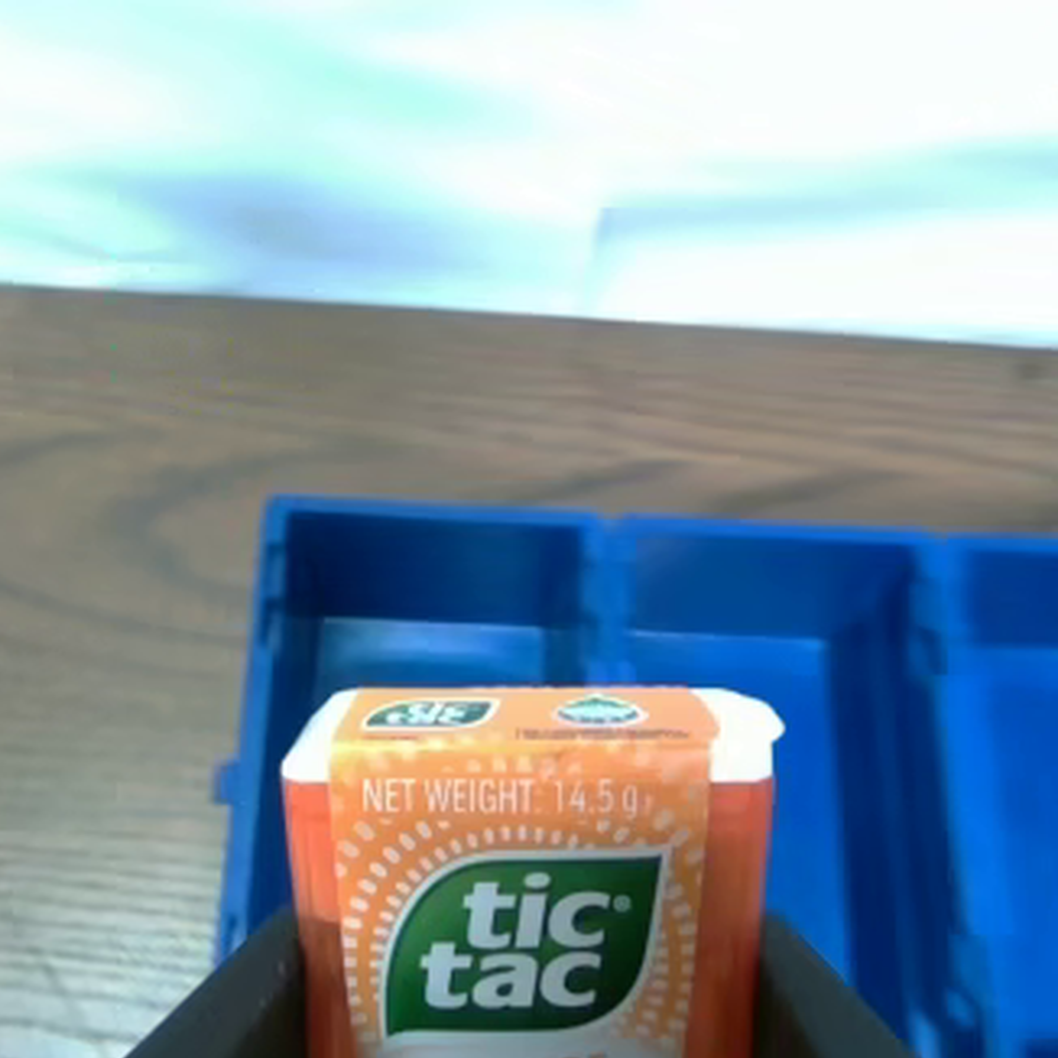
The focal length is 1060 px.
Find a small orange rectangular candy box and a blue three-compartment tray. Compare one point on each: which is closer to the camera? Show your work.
Small orange rectangular candy box: pixel (527, 825), depth: about 7.8 cm
Blue three-compartment tray: pixel (1056, 877), depth: about 35.3 cm
Compare the depths: 7.8 < 35.3
Answer: small orange rectangular candy box
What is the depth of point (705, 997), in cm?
8.0
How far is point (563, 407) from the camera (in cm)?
41.4
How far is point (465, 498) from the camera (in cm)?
39.5
